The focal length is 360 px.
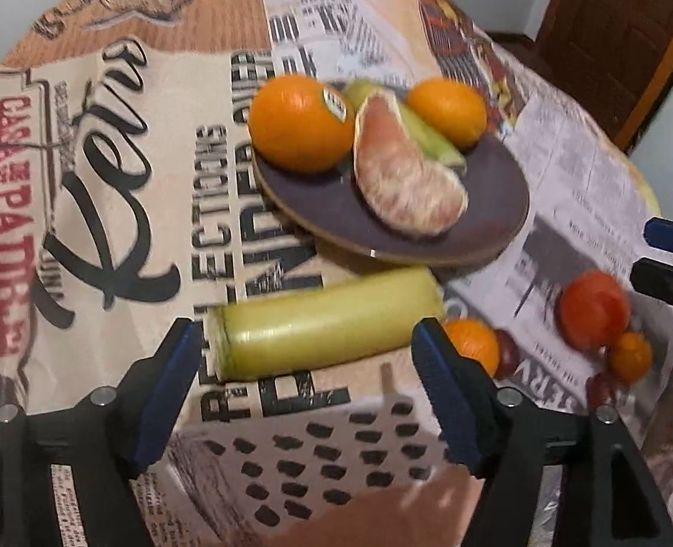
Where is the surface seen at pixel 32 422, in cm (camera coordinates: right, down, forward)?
(-6.7, 3.7, 5.5)

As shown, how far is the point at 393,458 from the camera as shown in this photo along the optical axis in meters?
0.152

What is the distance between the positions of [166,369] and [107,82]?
0.264 m

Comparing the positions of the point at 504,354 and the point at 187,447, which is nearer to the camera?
the point at 187,447

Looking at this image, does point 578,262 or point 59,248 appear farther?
point 578,262

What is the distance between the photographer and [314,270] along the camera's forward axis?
0.198 metres

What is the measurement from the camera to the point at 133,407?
0.220 feet

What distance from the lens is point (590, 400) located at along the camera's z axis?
0.170m

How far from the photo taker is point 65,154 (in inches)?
8.23

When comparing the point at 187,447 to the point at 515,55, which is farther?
the point at 515,55

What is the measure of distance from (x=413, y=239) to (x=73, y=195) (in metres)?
0.210

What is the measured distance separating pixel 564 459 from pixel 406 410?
0.108 m

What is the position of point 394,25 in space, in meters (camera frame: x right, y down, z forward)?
(0.072, -0.278, 0.340)

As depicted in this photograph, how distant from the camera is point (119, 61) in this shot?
0.770ft

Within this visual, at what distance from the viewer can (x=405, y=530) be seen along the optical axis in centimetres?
13.2

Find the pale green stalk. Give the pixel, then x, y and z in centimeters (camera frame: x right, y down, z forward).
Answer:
[325, 321], at (-0.4, 2.1, 15.8)

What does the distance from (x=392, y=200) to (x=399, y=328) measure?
7.1 cm

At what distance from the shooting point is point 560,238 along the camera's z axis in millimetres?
236
